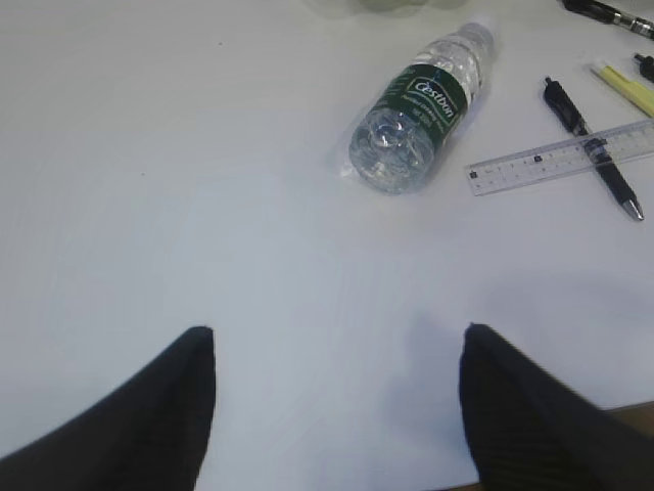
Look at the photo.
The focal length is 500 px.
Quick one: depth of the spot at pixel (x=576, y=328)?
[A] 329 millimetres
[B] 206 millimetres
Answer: A
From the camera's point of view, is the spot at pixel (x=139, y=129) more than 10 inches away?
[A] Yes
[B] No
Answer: A
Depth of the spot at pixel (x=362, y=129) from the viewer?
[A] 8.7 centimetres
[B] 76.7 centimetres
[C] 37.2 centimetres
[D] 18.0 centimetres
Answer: C
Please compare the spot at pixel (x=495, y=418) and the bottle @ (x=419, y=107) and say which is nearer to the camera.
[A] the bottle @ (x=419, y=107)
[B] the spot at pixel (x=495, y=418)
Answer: B
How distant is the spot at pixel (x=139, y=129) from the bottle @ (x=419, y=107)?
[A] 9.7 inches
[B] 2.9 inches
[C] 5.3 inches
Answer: A
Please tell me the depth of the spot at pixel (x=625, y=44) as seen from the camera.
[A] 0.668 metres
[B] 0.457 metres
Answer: B
